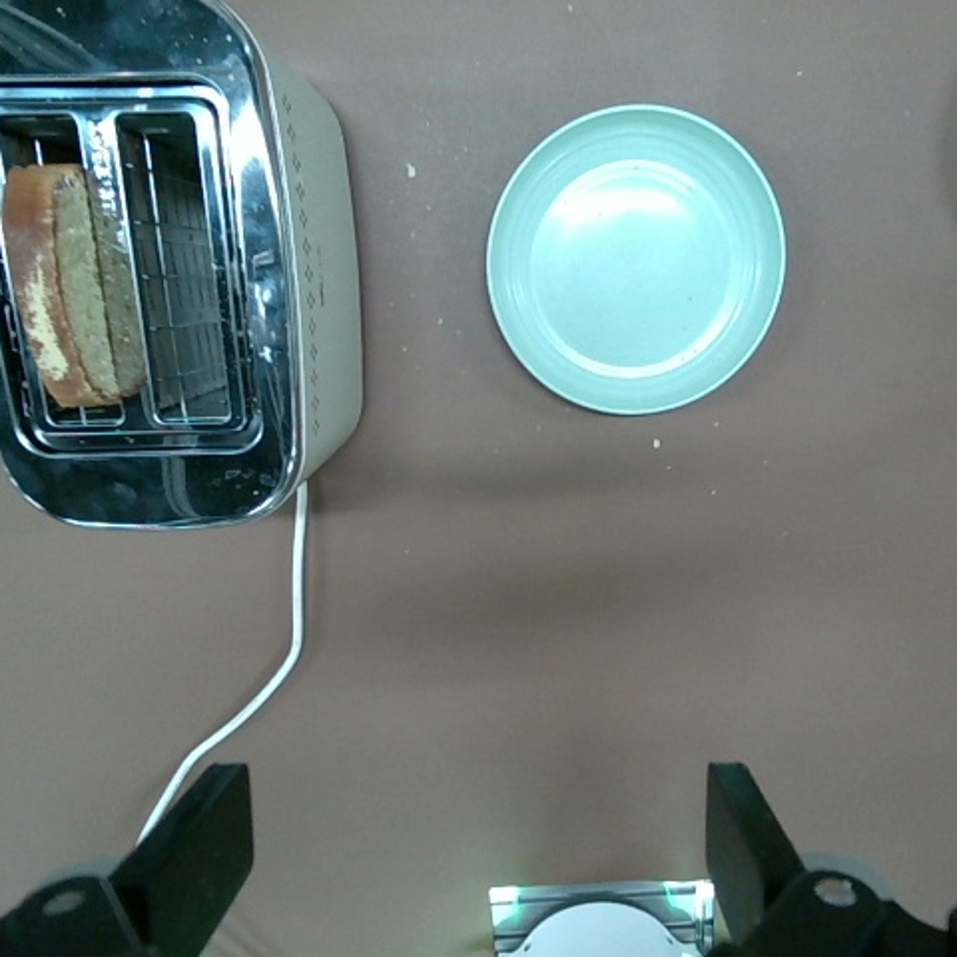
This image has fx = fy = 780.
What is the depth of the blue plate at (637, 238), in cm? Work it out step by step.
Physical size ~ 19.8 cm
Edge pixels: (636, 106), (636, 413)
Apparent size = 413 - 106 = 307 px
Distance from the camera = focal length * physical size / apparent size = 780 * 19.8 / 307 = 50.3 cm
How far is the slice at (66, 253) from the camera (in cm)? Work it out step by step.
Physical size ~ 9.9 cm
Edge pixels: (49, 166), (97, 404)
Apparent size = sqrt((97 - 49)**2 + (404 - 166)**2) = 243 px
Distance from the camera = focal length * physical size / apparent size = 780 * 9.9 / 243 = 31.8 cm
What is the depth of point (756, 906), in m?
0.115
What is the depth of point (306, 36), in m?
0.491
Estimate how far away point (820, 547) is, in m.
0.590
